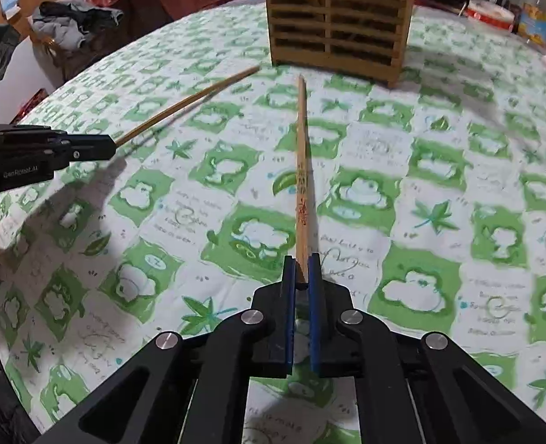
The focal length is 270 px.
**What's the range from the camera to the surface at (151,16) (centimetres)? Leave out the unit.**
143.0

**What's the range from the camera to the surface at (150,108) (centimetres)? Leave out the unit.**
25.2

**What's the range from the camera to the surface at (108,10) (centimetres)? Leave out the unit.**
116.4

